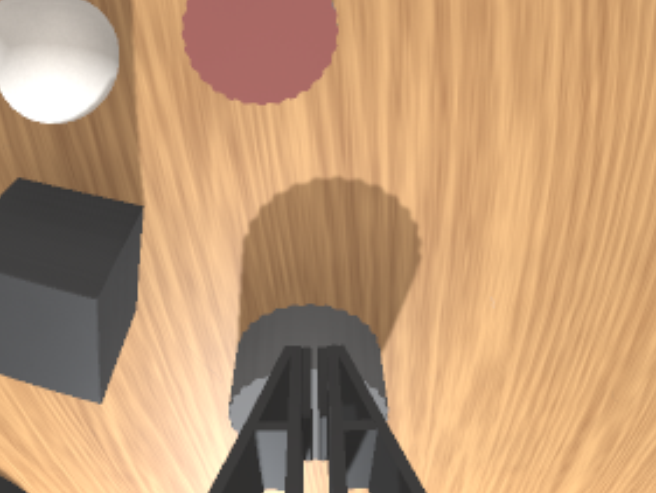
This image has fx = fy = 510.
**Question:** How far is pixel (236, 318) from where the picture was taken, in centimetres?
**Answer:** 18.3 centimetres

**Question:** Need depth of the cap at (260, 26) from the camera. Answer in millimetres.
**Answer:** 96 millimetres

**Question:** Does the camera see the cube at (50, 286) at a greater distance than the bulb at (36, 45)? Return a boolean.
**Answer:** True

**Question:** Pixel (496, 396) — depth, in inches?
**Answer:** 8.6 inches

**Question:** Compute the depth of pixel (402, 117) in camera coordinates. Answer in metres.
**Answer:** 0.142 metres

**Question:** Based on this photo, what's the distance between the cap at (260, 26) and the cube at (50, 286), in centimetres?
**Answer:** 8.1 centimetres

